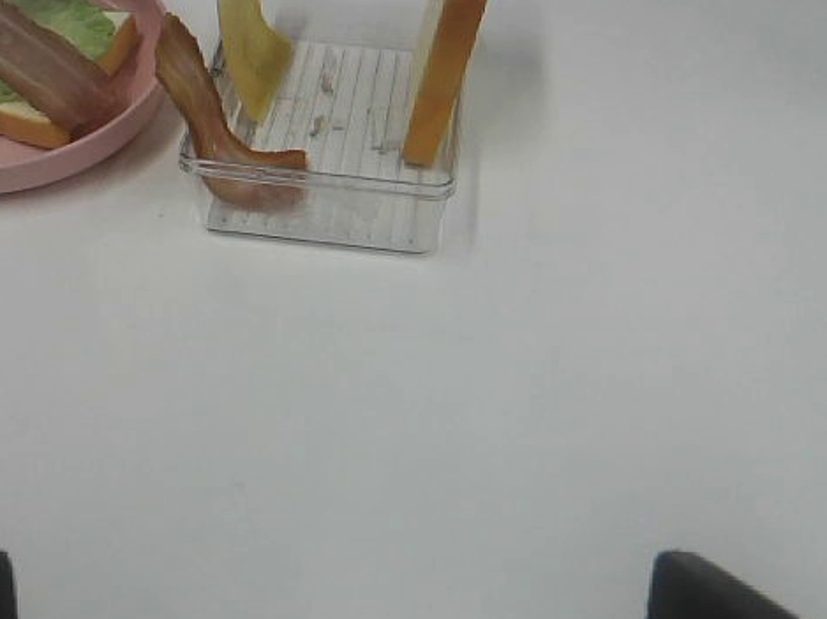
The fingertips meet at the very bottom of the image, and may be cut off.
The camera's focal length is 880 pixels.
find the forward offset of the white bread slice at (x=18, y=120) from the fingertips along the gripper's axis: ~38.2 centimetres
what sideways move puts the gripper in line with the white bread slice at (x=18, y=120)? Left: 15.6 centimetres
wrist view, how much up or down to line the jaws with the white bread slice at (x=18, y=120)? Up: 3.6 centimetres
